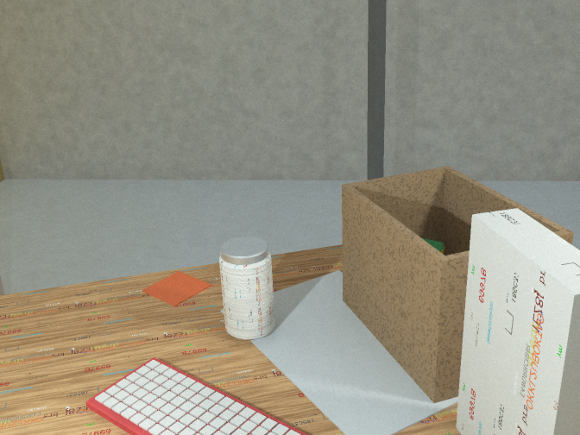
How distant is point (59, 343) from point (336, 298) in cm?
48.1

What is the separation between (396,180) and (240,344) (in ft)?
1.226

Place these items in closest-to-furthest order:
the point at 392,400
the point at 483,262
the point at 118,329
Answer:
the point at 483,262
the point at 392,400
the point at 118,329

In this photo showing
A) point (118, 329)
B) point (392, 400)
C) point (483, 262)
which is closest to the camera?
point (483, 262)

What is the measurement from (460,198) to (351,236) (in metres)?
0.194

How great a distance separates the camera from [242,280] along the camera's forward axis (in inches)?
40.43

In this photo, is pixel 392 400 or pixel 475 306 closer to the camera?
pixel 475 306

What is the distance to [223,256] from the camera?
1031mm

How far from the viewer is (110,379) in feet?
3.279

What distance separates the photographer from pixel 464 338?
0.819 m

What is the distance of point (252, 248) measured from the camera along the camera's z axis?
1041 millimetres

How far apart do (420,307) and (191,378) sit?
0.348 metres

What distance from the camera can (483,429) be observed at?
80.1 centimetres

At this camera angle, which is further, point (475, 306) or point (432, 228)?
point (432, 228)

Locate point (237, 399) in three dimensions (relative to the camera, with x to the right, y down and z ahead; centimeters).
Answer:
(-7.5, 26.0, 94.7)

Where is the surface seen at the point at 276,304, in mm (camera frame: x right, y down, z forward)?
(-24, 154, 1178)

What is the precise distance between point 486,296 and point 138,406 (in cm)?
49.1

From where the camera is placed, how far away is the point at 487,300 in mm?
750

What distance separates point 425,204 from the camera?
115.3 cm

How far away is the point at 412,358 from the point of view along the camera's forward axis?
958 mm

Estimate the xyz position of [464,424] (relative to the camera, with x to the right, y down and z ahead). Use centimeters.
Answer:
(22.2, 26.3, 85.2)

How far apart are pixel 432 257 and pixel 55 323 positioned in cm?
67.7
